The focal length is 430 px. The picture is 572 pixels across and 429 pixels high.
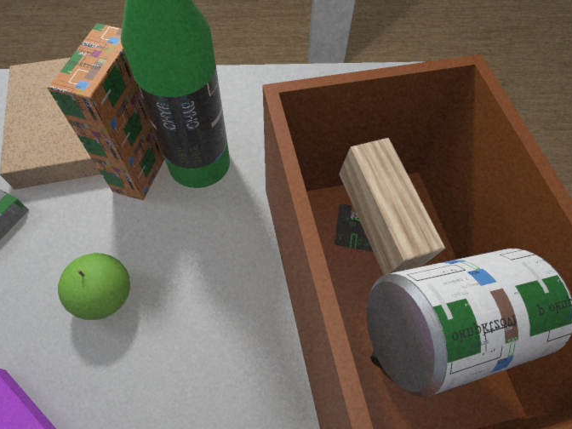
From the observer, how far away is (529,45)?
188.9 cm

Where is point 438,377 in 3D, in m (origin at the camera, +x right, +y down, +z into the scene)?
(0.083, 0.089, 0.231)

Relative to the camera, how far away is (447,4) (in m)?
2.014

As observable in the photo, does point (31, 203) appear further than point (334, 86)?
Yes

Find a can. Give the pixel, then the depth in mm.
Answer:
(467, 318), 235 mm

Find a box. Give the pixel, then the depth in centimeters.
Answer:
(109, 112), 38.4 centimeters

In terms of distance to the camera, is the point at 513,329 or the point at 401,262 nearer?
the point at 513,329

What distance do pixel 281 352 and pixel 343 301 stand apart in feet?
0.269

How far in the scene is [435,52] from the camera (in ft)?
6.078

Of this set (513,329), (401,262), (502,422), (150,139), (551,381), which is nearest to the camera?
(513,329)

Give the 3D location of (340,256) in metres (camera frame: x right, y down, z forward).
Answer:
(0.060, 0.046, 0.466)

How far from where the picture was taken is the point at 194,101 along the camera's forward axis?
38.9cm

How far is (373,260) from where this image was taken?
0.465m

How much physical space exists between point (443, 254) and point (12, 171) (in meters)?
0.488

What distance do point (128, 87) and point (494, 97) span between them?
12.97 inches

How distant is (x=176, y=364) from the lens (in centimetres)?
41.0

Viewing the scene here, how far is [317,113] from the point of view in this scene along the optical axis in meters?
0.388

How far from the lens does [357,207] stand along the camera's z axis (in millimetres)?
352

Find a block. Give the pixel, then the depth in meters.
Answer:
(389, 208), 0.313 meters

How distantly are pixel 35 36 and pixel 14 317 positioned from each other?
1851 millimetres
